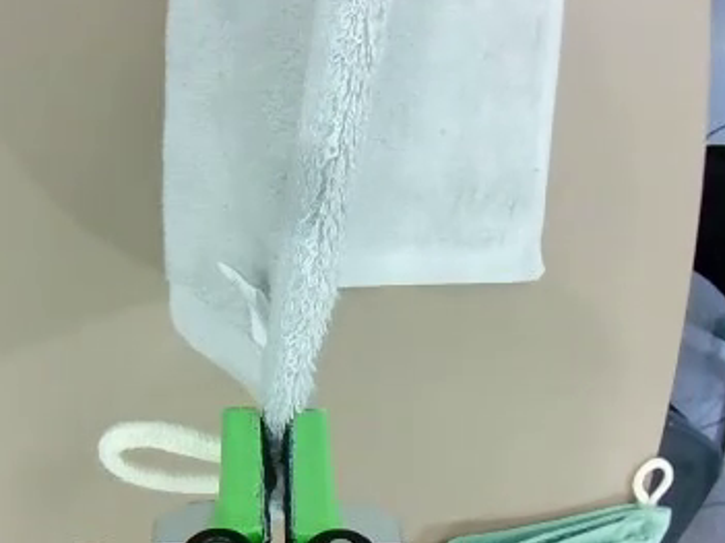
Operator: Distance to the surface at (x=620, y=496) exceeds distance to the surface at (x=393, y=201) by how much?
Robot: 113 millimetres
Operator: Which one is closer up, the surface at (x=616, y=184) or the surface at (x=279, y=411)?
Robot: The surface at (x=279, y=411)
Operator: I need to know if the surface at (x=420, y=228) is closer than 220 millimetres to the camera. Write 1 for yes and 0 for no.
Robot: 0
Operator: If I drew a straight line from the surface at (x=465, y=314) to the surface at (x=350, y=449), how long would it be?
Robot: 86 millimetres
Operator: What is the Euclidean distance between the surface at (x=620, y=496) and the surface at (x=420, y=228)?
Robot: 237 millimetres
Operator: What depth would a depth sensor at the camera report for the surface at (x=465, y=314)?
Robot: 363 millimetres
